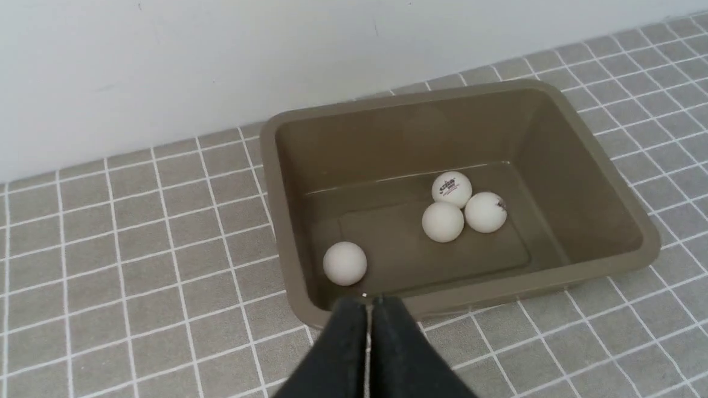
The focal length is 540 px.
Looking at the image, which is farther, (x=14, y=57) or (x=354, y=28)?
(x=354, y=28)

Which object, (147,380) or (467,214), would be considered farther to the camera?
(467,214)

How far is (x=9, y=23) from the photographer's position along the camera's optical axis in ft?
1.428

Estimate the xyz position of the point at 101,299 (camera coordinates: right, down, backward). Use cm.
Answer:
(-21.8, 8.7, -47.7)

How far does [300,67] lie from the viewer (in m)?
0.588

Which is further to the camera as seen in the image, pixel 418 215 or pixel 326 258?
pixel 418 215

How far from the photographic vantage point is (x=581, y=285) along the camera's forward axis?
0.530 m

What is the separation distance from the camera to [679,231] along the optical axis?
1.934 ft

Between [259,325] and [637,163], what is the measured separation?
0.481m

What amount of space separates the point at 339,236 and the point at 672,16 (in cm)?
64.8

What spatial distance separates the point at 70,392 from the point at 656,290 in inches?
20.92

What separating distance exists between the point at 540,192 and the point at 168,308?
0.377 m

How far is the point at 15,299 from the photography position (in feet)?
1.542

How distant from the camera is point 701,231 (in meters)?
0.593

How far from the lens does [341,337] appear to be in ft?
0.311

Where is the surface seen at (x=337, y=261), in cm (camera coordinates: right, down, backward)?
(-1.5, 5.6, -48.0)

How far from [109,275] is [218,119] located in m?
0.201

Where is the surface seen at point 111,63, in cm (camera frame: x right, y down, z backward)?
(-21.9, -12.2, -49.7)

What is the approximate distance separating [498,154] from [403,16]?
18.4 cm

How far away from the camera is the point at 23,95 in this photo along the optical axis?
0.487 m

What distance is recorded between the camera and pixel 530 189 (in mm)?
577
